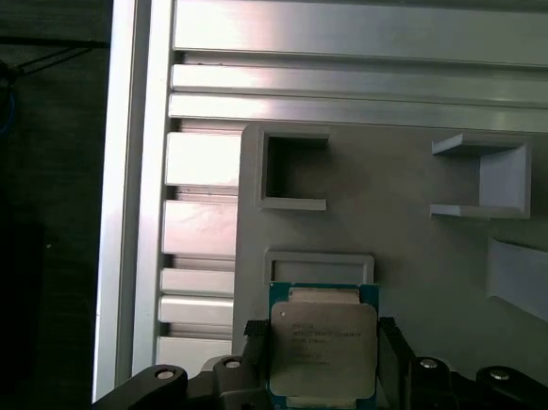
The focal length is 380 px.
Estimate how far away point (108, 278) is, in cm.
21.7
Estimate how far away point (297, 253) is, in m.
0.20
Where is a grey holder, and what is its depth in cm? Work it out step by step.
Position in the image: (504, 198)
Opposite edges: (479, 217), (482, 135)
Span in pixels = √((482 - 479)² + (217 - 135)²) = 82 px
Physical span ≈ 3.8 cm
Depth = focal length · physical span / span in pixels = 380 · 3.8 / 82 = 17.6 cm
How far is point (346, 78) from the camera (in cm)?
21.9
